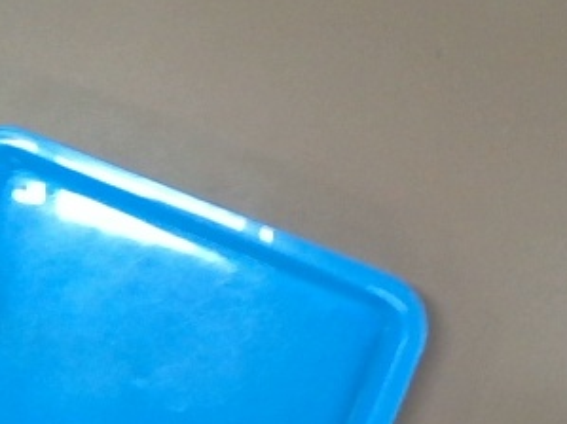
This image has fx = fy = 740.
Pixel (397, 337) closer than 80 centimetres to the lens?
Yep
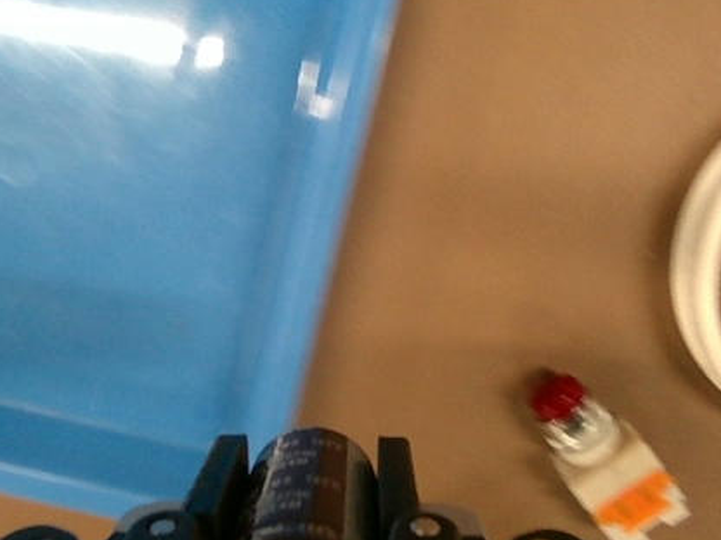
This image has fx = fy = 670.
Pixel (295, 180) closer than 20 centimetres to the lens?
Nope
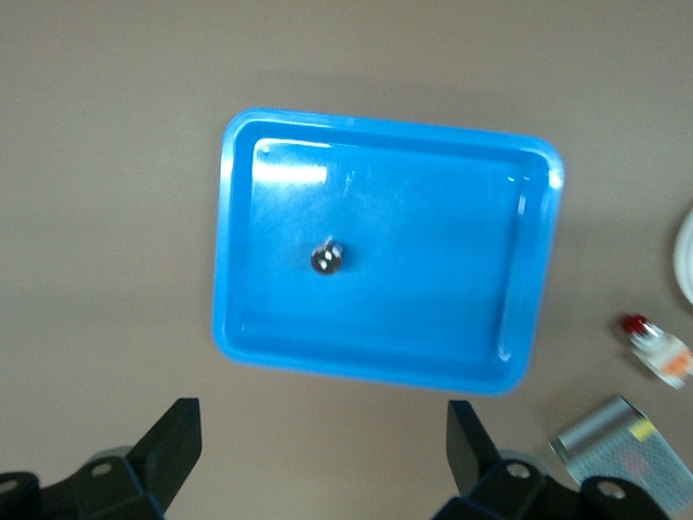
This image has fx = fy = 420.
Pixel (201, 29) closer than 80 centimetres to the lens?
Yep
